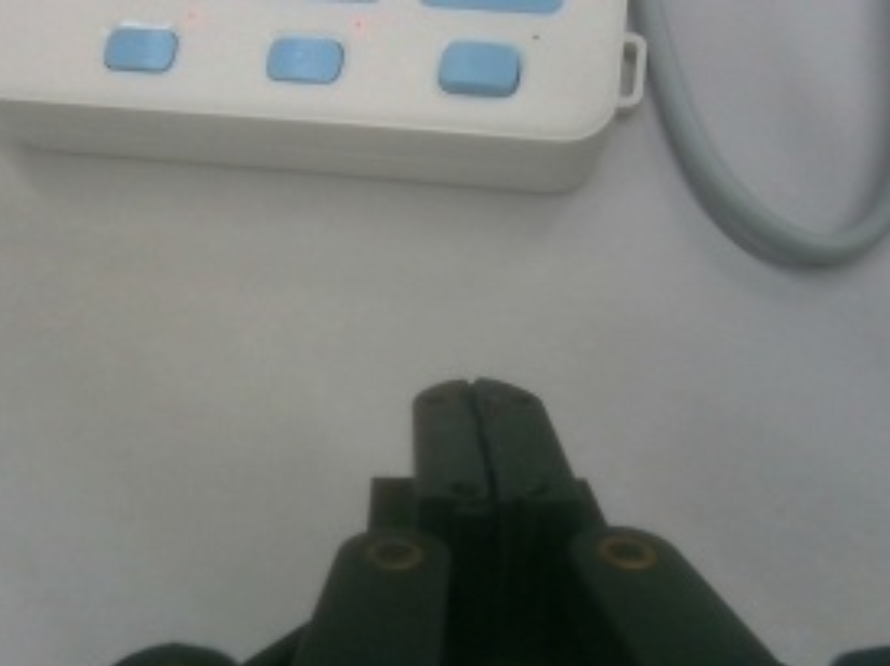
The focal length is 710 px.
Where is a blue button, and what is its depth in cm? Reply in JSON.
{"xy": [479, 69], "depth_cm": 16.2}
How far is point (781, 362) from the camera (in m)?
0.175
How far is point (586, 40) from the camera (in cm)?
16.3
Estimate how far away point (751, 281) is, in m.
0.179
